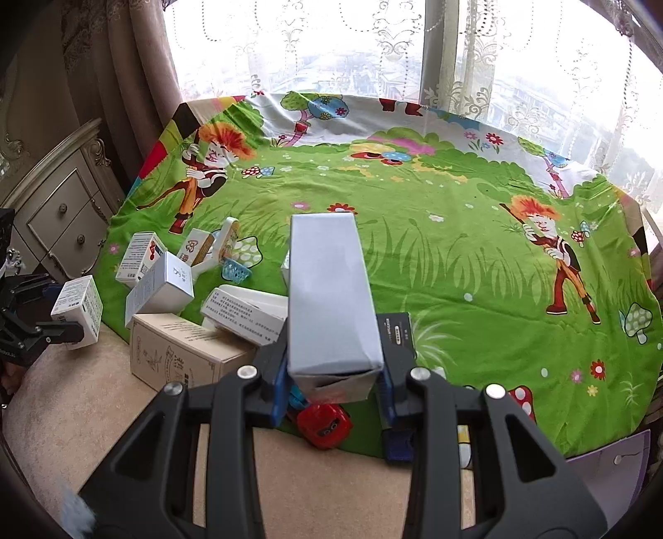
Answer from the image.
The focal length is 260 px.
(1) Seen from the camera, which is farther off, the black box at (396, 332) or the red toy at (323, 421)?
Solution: black box
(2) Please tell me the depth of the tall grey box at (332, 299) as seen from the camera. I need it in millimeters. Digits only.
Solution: 100
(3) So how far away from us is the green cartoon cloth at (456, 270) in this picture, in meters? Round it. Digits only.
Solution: 0.26
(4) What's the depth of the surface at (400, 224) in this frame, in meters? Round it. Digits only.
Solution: 0.31
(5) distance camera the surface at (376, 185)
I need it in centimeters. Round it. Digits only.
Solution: 37
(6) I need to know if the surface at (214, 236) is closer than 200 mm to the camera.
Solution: Nope.
